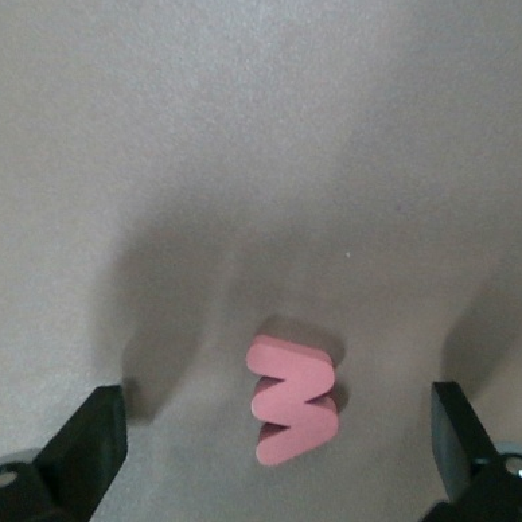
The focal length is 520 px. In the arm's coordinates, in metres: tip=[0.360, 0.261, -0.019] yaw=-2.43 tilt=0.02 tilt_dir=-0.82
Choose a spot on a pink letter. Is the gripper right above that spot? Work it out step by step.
Pink letter: pixel (297, 373)
Going straight down, the gripper lands at: (279, 390)
Offset right in the image ≈ 0.007 m
Offset up in the image ≈ 0.014 m
Image right, in the arm's axes = (cos(yaw), sin(yaw)) = (cos(-2.43), sin(-2.43)) = (-0.757, -0.653)
Image up, in the arm's axes = (-sin(yaw), cos(yaw)) = (0.653, -0.757)
Move = offset right × image right + offset up × image up = 0.007 × (-0.757, -0.653) + 0.014 × (0.653, -0.757) = (0.004, -0.015) m
Goal = tip + move = (0.360, 0.261) + (0.004, -0.015) = (0.364, 0.246) m
Length of the move = √(0.004² + (-0.015)²) = 0.016 m
Lined up (within 0.02 m)? 0.016 < 0.02, so yes
